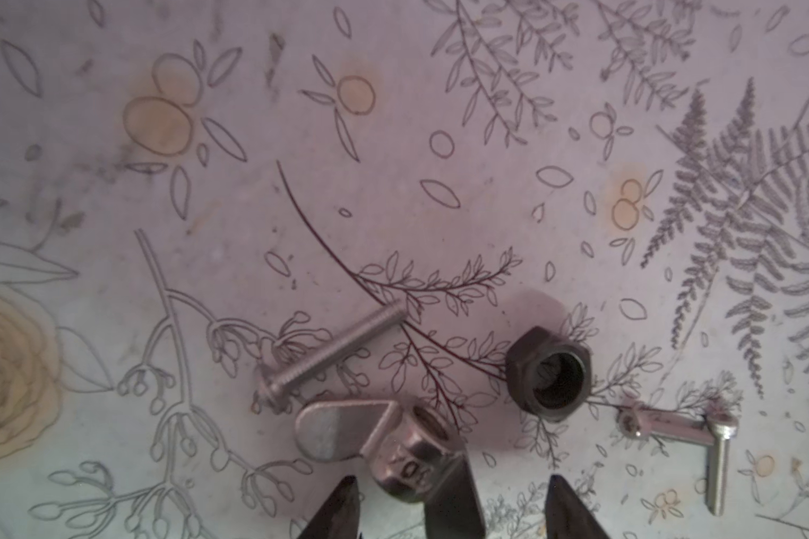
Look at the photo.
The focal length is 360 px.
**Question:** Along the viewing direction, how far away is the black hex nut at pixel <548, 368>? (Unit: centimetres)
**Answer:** about 10 cm

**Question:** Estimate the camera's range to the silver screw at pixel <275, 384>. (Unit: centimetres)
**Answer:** about 9 cm

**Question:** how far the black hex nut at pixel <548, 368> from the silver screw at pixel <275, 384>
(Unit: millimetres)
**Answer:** about 72 mm

